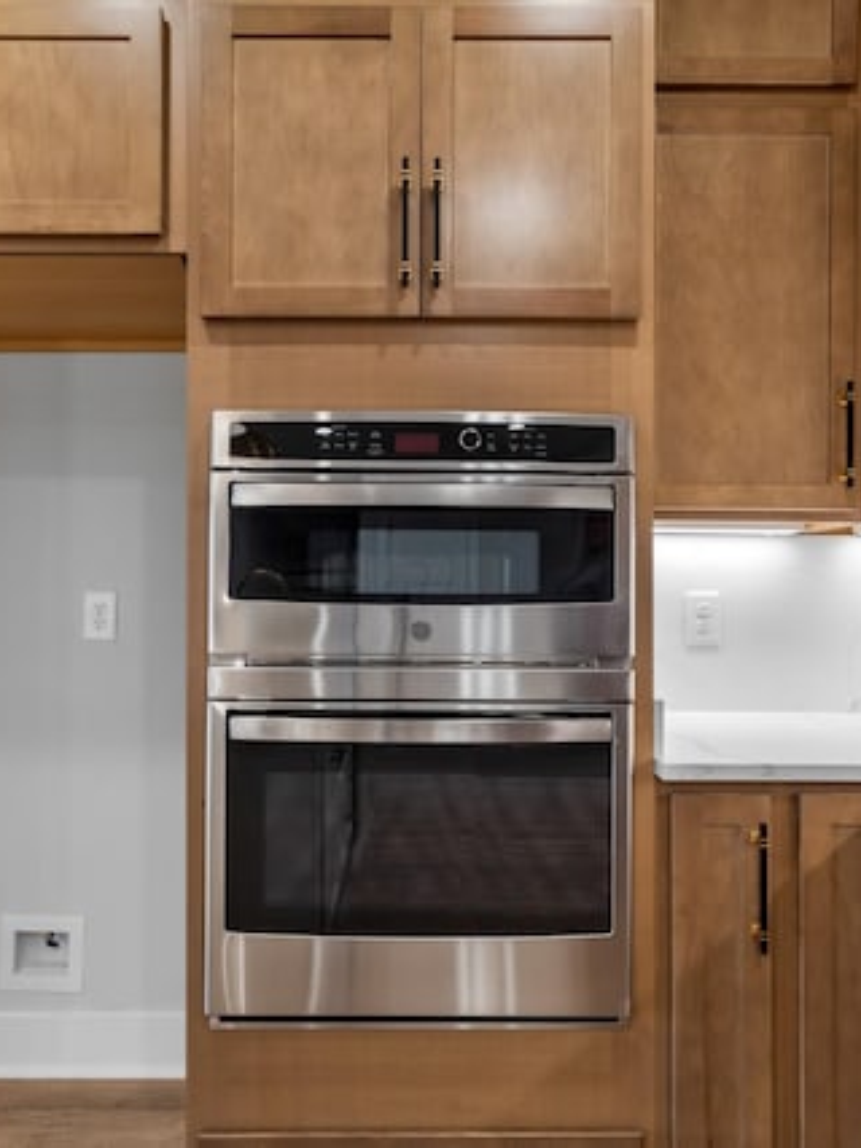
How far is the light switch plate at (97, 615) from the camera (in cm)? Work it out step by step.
Endpoints: (99, 590), (99, 641)
Actual size ≈ 12.1 cm
Size in pixels = 641 - 590 = 51 px
Focal length ≈ 1010 px
Distance from the camera = focal length * actual size / size in pixels = 1010 * 12.1 / 51 = 239.6 cm
